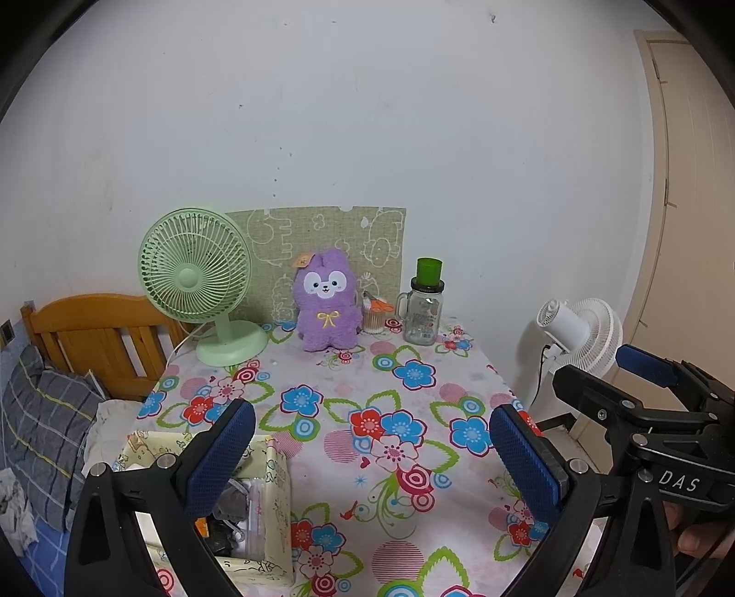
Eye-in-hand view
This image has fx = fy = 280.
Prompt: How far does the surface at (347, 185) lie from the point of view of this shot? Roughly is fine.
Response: ~0.58 m.

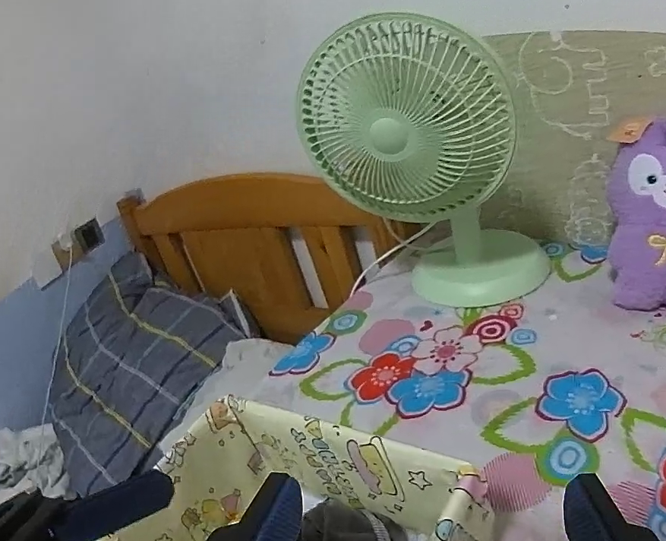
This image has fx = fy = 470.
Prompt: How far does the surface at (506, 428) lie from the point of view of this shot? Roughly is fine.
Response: ~0.34 m.

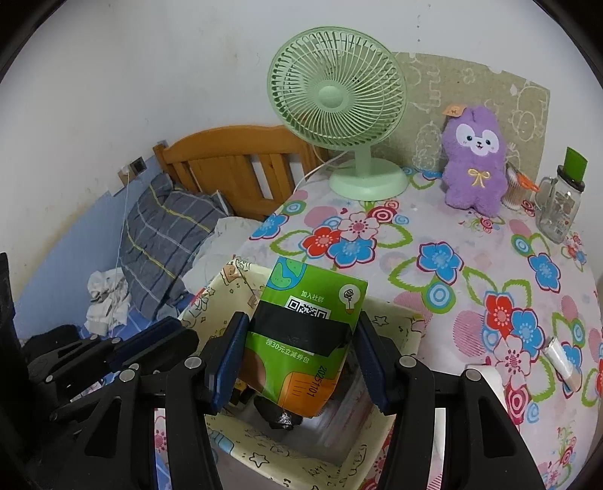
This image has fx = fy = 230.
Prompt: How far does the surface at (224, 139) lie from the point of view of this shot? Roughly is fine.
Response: ~0.71 m.

